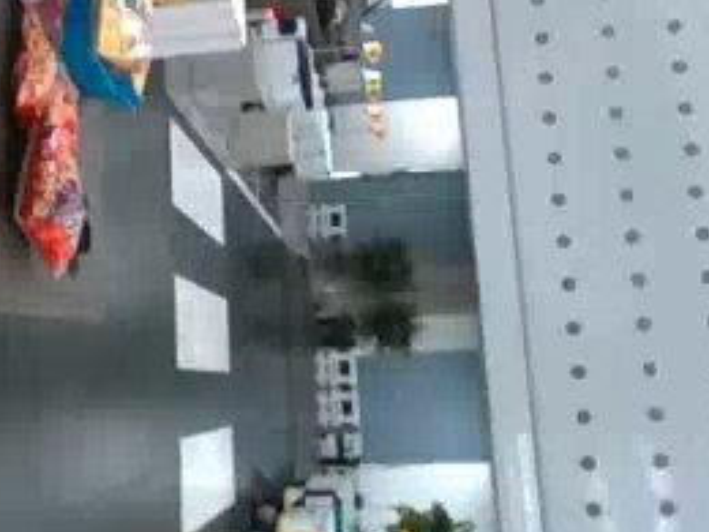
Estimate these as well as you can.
**Question:** Is the camera more than 10 inches away from pixel (x=571, y=443)?
**Answer:** yes

**Question:** How far away from the viewer does pixel (x=497, y=214) sit, in inches? A rough figure will do.
**Answer:** 17

**Question:** Pixel (x=527, y=85) is how far from the camera, in inches? A rough figure will do.
**Answer:** 17

**Question:** How far from the camera would you say pixel (x=511, y=527) is, in inches? A rough figure will do.
**Answer:** 16

**Question:** What's the distance from my viewpoint to pixel (x=524, y=301), in inches? A rough figure will do.
**Answer:** 17

**Question:** So is pixel (x=126, y=91) further from the camera than 140 inches, would you say?
**Answer:** no

**Question:** Now find how far pixel (x=497, y=214) is from pixel (x=25, y=148). In inches, please. A rough figure will do.
**Answer:** 45

**Question:** what depth is pixel (x=25, y=148) at
In inches, please. A rough figure will do.
**Answer:** 57

